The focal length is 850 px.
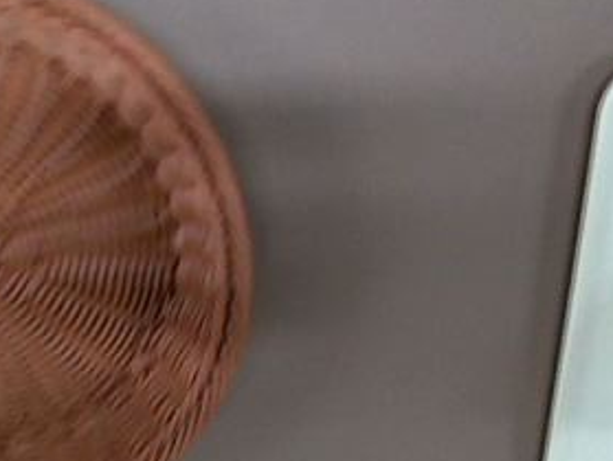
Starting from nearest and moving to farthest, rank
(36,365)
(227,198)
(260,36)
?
(227,198), (260,36), (36,365)

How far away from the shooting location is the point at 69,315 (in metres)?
0.44

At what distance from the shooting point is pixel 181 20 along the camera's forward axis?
413 millimetres

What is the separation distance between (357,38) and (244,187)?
0.09 metres

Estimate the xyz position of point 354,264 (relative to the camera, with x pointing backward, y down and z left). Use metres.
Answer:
(-0.458, 0.018, -0.024)

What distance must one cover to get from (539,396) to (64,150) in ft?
0.95

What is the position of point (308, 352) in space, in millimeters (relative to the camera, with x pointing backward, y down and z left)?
(-470, 66, 0)

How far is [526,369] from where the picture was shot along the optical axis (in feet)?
1.60

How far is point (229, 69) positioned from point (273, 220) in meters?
0.08

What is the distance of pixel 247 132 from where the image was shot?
0.43 meters

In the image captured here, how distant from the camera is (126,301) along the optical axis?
17.37 inches

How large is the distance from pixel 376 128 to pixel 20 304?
206 mm

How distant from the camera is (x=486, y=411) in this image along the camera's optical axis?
491mm

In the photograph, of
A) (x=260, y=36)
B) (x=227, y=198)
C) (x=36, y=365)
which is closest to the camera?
(x=227, y=198)

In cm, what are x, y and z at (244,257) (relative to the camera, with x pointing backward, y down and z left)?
(-39.2, 1.3, 2.9)

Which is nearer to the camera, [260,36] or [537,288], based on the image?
[260,36]

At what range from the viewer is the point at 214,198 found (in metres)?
0.38

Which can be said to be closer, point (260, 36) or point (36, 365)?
point (260, 36)

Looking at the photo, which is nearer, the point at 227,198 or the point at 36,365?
the point at 227,198

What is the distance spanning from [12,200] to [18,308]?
0.06 metres

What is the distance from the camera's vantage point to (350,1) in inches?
16.55

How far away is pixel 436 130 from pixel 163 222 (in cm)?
14.4

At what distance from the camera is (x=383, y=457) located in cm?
49.4
